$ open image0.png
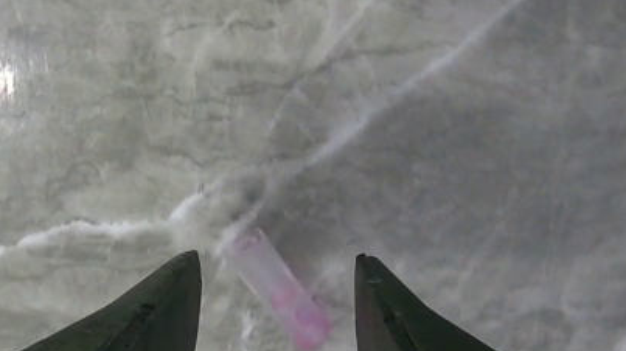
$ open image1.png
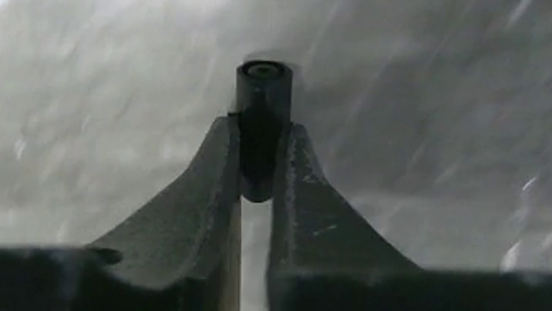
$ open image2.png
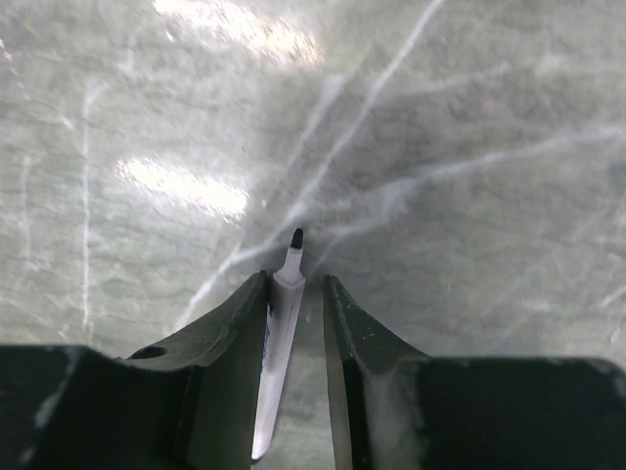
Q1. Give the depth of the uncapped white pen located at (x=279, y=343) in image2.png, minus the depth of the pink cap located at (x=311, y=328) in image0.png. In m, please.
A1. -0.028

